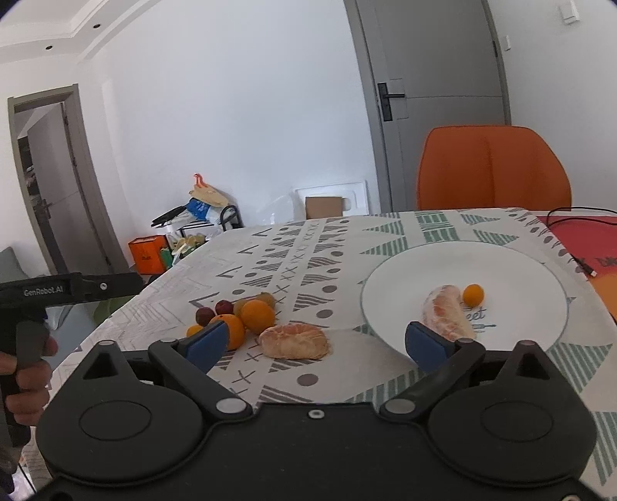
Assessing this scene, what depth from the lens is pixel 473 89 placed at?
1287 millimetres

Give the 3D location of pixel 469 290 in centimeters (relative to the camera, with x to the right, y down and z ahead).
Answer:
(15.4, 3.6, 26.0)

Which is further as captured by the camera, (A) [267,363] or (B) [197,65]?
(B) [197,65]

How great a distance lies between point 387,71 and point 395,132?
0.38 m

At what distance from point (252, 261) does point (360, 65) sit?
1486 mm

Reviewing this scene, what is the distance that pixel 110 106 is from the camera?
185.5 cm

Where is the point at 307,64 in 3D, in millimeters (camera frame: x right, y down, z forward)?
(-54, -1151, 1465)

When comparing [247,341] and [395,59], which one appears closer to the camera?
[247,341]

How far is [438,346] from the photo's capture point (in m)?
0.10

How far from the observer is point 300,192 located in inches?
72.83

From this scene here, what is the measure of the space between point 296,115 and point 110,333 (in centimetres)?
163.4

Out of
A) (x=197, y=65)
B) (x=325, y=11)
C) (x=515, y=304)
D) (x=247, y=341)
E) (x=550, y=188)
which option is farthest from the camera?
(x=197, y=65)

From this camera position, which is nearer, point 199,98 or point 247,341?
point 247,341

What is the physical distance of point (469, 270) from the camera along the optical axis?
300 millimetres

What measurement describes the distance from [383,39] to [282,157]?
0.99m

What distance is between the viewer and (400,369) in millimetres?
224

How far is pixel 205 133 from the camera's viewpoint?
1.82 m

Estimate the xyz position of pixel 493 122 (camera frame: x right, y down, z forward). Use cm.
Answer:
(104.9, -78.2, 133.7)

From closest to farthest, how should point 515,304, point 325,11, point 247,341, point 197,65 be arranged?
point 515,304 → point 247,341 → point 325,11 → point 197,65

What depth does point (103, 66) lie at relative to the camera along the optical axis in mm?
1673

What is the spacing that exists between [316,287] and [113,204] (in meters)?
2.69

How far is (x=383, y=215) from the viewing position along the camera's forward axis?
21.84 inches

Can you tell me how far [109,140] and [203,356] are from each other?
291.2cm
